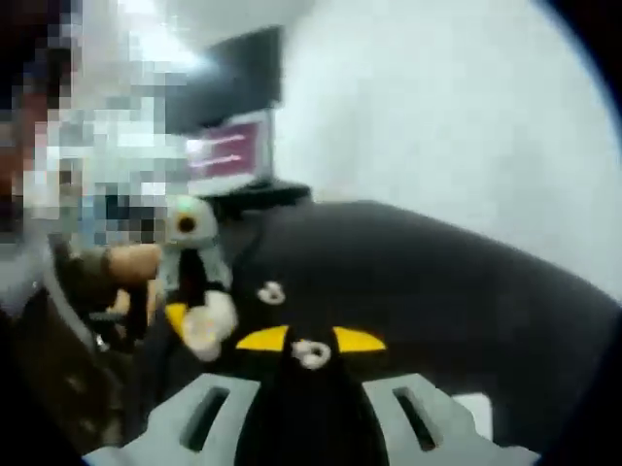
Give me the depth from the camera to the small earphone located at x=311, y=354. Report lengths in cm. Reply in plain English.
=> The small earphone located at x=311, y=354 lies at roughly 15 cm from the camera.
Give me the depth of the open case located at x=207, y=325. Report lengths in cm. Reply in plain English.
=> The open case located at x=207, y=325 lies at roughly 15 cm from the camera.
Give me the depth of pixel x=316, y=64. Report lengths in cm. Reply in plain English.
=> Pixel x=316, y=64 lies at roughly 95 cm from the camera.
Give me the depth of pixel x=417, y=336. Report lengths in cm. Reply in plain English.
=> Pixel x=417, y=336 lies at roughly 17 cm from the camera.
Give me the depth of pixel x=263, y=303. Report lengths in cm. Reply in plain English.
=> Pixel x=263, y=303 lies at roughly 24 cm from the camera.
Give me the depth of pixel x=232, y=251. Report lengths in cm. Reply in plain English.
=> Pixel x=232, y=251 lies at roughly 39 cm from the camera.
